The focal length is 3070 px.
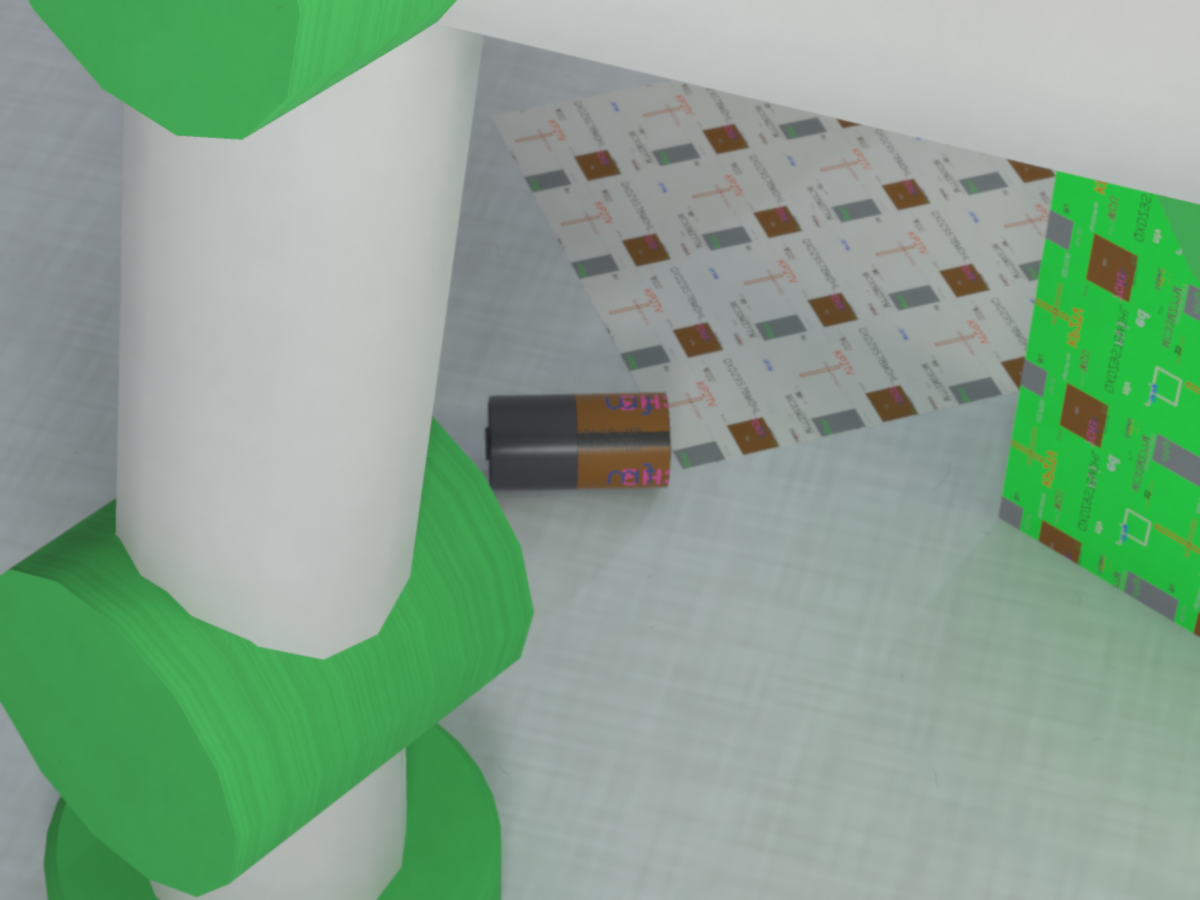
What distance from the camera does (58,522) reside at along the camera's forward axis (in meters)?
1.037

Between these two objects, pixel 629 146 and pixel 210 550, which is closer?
pixel 210 550

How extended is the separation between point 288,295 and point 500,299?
44.8 cm

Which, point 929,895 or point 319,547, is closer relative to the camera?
point 319,547

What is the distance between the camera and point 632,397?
1043 mm

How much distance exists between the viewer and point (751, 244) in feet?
3.784

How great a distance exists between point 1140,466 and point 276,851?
319 mm

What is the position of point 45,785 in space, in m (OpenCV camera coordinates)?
(-0.173, 0.104, 0.955)

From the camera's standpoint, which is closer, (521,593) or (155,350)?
(155,350)

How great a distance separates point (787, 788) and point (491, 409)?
0.558ft

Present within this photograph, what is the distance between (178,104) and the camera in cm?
61.8

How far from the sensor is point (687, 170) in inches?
46.63

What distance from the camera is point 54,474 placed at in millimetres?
1054

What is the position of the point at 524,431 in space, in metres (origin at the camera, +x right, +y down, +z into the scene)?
(-0.025, -0.006, 1.032)

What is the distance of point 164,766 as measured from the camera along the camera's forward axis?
0.789m

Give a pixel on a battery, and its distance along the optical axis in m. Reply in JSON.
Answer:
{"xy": [578, 441], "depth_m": 1.033}

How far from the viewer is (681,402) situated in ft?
3.573

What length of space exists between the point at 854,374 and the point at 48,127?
0.334m
